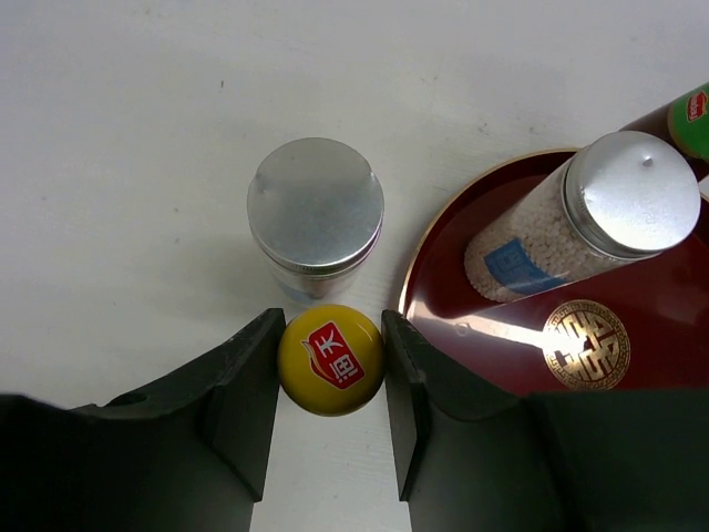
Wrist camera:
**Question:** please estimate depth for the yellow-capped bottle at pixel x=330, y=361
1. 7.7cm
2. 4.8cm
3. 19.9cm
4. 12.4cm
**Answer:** 4

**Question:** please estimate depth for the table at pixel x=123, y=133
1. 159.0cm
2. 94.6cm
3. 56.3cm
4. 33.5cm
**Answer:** 4

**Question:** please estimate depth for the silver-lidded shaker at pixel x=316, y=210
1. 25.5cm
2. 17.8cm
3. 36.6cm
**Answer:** 2

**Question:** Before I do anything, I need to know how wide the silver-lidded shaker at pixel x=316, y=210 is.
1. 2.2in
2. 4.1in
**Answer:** 1

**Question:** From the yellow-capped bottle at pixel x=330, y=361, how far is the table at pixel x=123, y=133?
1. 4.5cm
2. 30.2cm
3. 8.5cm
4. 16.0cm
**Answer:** 2

